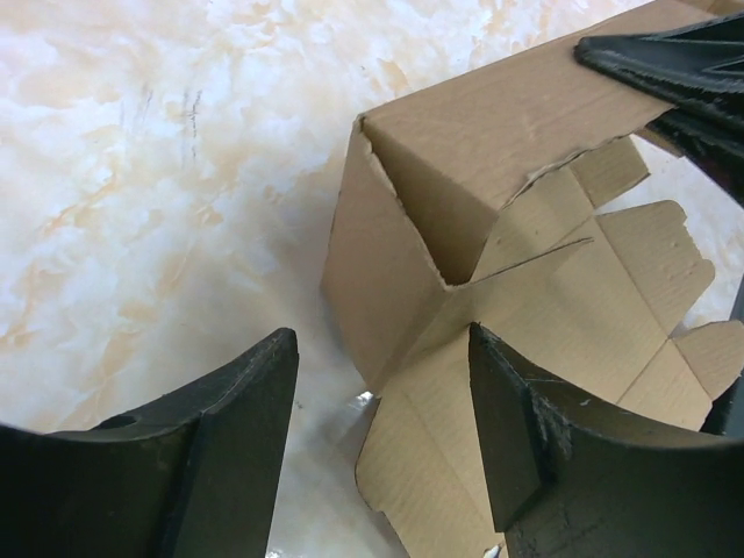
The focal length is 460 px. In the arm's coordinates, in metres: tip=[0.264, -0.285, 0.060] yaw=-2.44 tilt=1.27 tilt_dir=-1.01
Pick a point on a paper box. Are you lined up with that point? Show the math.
Paper box: pixel (479, 177)
Where the gripper would land, going straight down: (380, 338)
Error right in the image ≈ -0.001 m
Error up in the image ≈ 0.025 m
Image right, in the arm's axes = (cos(yaw), sin(yaw)) = (cos(-2.44), sin(-2.44)) = (-0.764, -0.645)
Image up, in the arm's axes = (-sin(yaw), cos(yaw)) = (0.645, -0.764)
Move = error right × image right + error up × image up = -0.001 × (-0.764, -0.645) + 0.025 × (0.645, -0.764) = (0.017, -0.018) m
Target = tip + move = (0.264, -0.285) + (0.017, -0.018) = (0.281, -0.303) m
Length of the move = √(0.017² + (-0.018)²) = 0.025 m
Lined up (within 0.02 m)? 0.025 ≥ 0.02, so no
